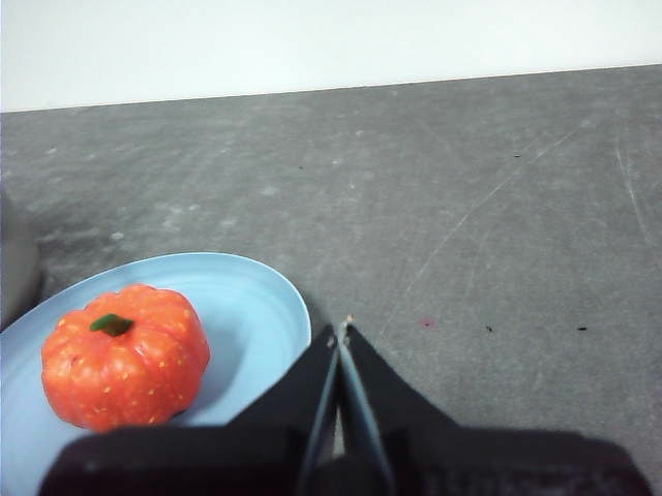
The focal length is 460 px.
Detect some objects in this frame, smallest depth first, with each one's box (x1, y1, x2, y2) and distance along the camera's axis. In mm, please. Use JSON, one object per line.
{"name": "orange toy pumpkin", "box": [41, 284, 210, 432], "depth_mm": 226}
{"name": "light blue plate", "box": [0, 253, 311, 496], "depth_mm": 308}

